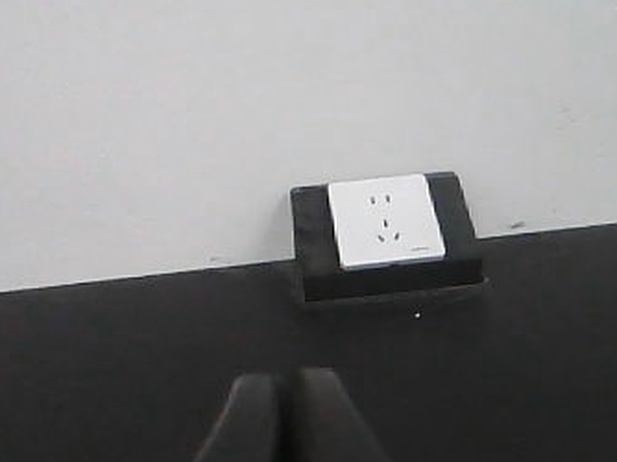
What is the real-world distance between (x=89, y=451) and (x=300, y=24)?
375 mm

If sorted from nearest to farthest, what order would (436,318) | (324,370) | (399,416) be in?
(399,416), (324,370), (436,318)

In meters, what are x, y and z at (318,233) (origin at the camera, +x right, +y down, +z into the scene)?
(0.009, 0.002, 0.760)

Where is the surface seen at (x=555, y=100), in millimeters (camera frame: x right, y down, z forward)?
(214, -114, 794)

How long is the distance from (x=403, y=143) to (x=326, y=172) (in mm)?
72

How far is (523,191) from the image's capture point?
82.7 cm

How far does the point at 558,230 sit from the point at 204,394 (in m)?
0.389

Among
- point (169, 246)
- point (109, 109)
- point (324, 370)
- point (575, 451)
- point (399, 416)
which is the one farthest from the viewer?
point (169, 246)

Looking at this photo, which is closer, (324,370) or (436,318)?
(324,370)

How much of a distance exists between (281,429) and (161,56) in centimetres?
66.8

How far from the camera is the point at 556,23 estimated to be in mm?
766

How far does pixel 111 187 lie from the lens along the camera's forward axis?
0.778 m

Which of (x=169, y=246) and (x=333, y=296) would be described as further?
(x=169, y=246)

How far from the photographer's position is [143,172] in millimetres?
777

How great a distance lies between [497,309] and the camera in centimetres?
70.7

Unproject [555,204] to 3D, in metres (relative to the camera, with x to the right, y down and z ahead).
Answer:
(0.224, -0.025, 0.835)

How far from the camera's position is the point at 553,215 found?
0.838m

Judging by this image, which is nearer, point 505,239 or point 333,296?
point 333,296

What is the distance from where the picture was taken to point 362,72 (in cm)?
76.4

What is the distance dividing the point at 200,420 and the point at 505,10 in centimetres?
41.8

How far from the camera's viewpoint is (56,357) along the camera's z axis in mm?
684

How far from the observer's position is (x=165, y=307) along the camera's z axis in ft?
2.452

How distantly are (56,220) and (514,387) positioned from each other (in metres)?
0.411
